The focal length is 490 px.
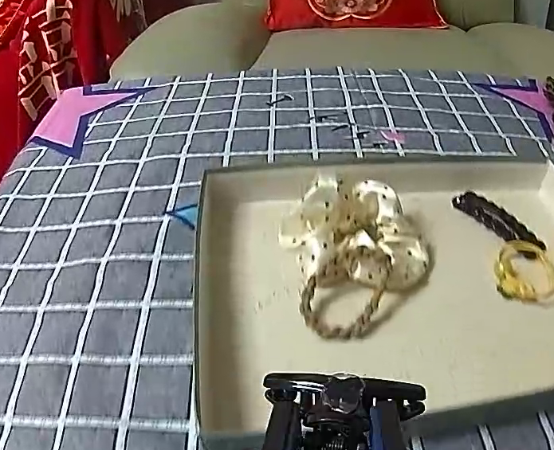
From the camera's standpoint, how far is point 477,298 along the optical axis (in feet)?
0.99

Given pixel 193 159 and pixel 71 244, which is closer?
pixel 71 244

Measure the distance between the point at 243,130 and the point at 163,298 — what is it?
0.21 metres

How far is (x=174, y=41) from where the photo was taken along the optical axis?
0.84 metres

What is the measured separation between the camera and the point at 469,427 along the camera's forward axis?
23.0 centimetres

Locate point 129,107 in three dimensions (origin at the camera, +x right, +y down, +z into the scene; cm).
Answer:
(-17.1, -13.8, 53.9)

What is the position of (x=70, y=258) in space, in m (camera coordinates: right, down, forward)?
(-0.157, 0.021, 0.351)

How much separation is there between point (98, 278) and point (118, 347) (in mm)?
65

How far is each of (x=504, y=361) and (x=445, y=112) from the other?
1.043 ft

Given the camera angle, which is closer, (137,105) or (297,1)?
(137,105)

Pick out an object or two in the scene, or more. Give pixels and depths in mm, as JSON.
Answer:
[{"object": "green-walled tray", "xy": [244, 436], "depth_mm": 208}, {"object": "black hair clip", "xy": [341, 432], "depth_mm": 109}]

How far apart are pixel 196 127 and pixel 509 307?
0.34m

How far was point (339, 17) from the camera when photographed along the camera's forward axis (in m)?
1.03

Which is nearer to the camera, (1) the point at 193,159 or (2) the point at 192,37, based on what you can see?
(1) the point at 193,159

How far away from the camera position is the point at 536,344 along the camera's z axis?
10.66 inches

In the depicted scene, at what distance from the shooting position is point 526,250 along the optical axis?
1.068ft

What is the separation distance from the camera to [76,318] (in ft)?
1.00

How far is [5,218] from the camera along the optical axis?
0.39 meters
